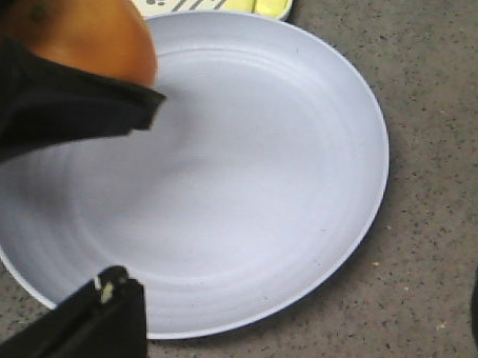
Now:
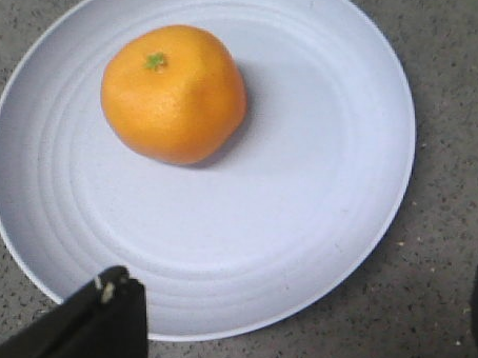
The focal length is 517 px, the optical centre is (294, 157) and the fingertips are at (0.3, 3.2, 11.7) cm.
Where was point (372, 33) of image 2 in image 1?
[352, 76]
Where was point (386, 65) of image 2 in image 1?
[364, 101]
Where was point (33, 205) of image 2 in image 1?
[23, 214]
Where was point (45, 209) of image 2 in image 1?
[35, 218]
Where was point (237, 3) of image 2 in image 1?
[230, 49]
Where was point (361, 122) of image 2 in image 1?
[340, 153]
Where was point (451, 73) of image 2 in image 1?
[421, 116]
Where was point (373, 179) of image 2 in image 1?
[349, 201]
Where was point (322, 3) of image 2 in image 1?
[307, 50]
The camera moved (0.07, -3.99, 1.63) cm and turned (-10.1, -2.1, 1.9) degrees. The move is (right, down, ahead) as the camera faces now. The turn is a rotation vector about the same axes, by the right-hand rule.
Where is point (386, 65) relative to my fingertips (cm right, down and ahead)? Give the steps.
In image 1: (364, 101)
Lens distortion: small
With the camera's turn undone = (364, 101) rotated by (10.1, 2.1, -1.9) degrees = (383, 3)
Shift in y = 3 - 65 = -62 px
Pixels from centre = 3 - 157 = -154 px
Depth = (focal length * move down - pixels from centre * move ahead) / shift = (517 * (-3.99) - (-154) * 1.63) / (-62) = (-2062.83 - (-251.02)) / (-62) = -1811.81 / (-62) = 29.2 cm
Right of the camera = (x - centre x) * depth / focal length = (386 - 294) * 29.2 / 517 = 5.2 cm
Down from the camera = (y - centre y) * depth / focal length = (65 - 157) * 29.2 / 517 = -5.2 cm
Offset = (right, down, depth) - fingertips = (5.2, -5.2, 29.2) - (0.3, 3.2, 11.7) = (4.9, -8.4, 17.5) cm
Between the fingers? no
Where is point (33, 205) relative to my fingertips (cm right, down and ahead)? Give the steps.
In image 1: (23, 214)
Lens distortion: small
With the camera's turn undone = (23, 214) rotated by (10.1, 2.1, -1.9) degrees = (49, 131)
Shift in y = 131 - 205 = -74 px
Pixels from centre = 131 - 157 = -26 px
Depth = (focal length * move down - pixels from centre * move ahead) / shift = (517 * (-3.99) - (-26) * 1.63) / (-74) = (-2062.83 - (-42.38)) / (-74) = -2020.45 / (-74) = 27.3 cm
Right of the camera = (x - centre x) * depth / focal length = (33 - 294) * 27.3 / 517 = -13.8 cm
Down from the camera = (y - centre y) * depth / focal length = (205 - 157) * 27.3 / 517 = 2.5 cm
Offset = (right, down, depth) - fingertips = (-13.8, 2.5, 27.3) - (0.3, 3.2, 11.7) = (-14.1, -0.7, 15.6) cm
Between the fingers? no
